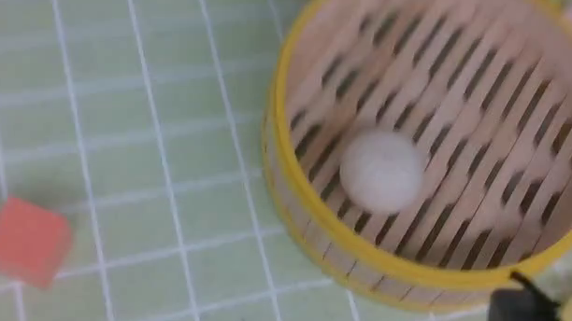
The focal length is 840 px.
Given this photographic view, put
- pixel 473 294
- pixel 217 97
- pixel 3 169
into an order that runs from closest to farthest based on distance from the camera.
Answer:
pixel 473 294 → pixel 3 169 → pixel 217 97

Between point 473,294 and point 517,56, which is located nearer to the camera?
point 473,294

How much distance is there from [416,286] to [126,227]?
7.18 inches

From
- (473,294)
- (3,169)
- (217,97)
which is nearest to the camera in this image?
(473,294)

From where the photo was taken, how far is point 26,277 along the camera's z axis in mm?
498

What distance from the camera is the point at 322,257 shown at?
1.712 ft

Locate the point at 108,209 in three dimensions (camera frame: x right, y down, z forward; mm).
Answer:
(-110, 31, 534)

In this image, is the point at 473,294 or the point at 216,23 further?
the point at 216,23

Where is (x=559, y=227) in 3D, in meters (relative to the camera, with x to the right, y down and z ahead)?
(0.168, 0.041, 0.512)

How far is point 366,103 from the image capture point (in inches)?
21.96

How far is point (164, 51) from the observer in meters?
0.582

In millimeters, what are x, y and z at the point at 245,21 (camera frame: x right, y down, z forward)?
(-29, -99, 600)

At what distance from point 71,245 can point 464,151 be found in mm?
256

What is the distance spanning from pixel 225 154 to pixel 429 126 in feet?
0.448

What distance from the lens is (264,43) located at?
594mm

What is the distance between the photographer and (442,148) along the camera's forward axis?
1.809ft

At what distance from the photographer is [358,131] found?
545mm

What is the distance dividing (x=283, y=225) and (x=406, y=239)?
0.080m

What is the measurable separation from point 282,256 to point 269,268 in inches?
0.46

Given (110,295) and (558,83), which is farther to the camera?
(558,83)

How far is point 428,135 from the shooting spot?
21.79 inches

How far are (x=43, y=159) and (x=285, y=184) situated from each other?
0.157m

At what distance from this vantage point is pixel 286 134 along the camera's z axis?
1.632 ft
